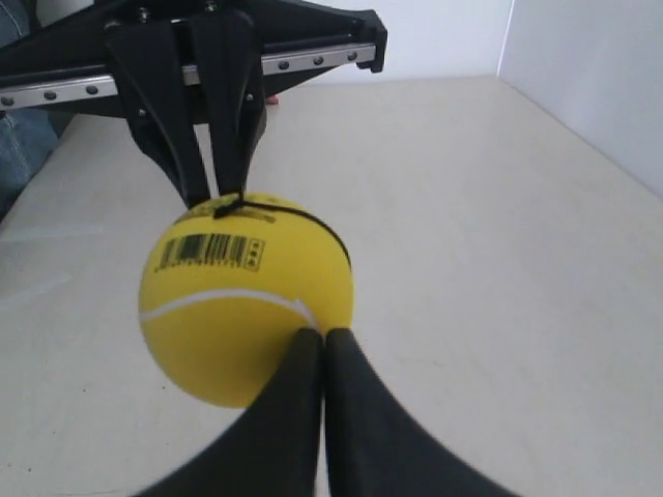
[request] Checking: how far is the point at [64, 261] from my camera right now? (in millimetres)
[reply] 460 millimetres
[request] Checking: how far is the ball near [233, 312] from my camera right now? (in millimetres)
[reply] 110 millimetres
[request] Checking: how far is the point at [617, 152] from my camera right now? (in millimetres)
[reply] 631 millimetres
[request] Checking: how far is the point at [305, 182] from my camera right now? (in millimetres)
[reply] 588 millimetres
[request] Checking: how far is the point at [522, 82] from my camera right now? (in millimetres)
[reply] 847 millimetres
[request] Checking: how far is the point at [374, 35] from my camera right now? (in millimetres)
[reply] 204 millimetres
